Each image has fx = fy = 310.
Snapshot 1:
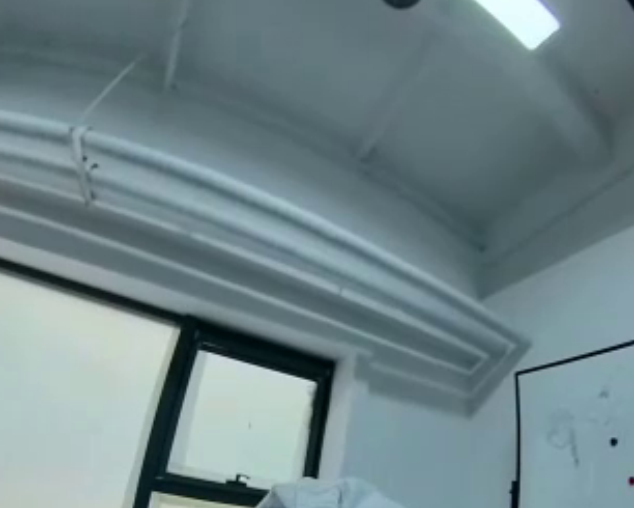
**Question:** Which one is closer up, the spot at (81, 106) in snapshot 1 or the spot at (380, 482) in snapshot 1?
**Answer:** The spot at (380, 482) in snapshot 1.

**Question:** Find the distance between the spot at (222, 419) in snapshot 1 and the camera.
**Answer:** 1.49 m.

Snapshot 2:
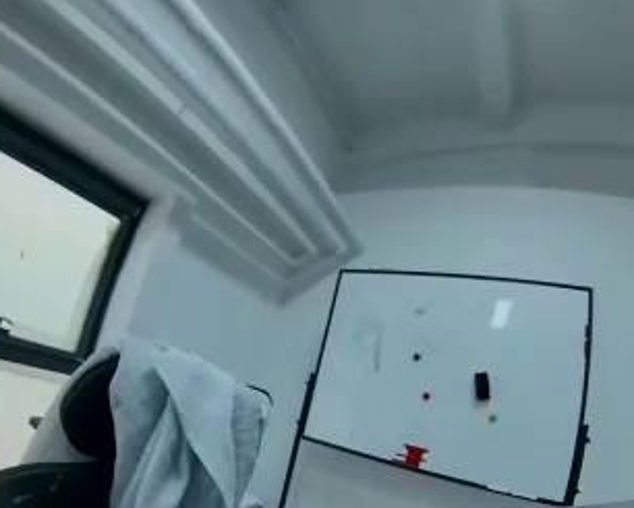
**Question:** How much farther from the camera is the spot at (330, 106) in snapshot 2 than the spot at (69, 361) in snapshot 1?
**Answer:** 1.21 m.

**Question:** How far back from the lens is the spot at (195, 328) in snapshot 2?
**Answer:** 1.56 m.

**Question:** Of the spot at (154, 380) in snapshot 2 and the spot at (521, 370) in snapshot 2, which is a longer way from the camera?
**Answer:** The spot at (521, 370) in snapshot 2.

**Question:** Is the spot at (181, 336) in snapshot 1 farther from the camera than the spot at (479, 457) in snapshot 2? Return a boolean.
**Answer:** True

